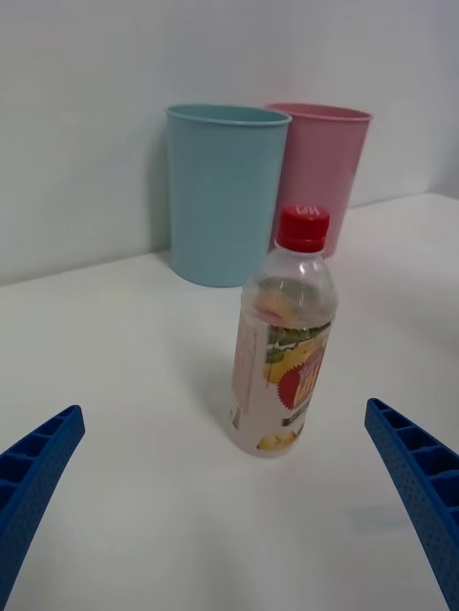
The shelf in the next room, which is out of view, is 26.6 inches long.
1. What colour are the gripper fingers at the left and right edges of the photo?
Dark blue
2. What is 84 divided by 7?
12
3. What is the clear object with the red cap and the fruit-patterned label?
It is a plastic drink bottle.
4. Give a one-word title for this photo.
Tabletop
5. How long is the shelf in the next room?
The shelf in the next room is 26.6 inches long.
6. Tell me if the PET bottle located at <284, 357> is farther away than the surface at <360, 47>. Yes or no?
No
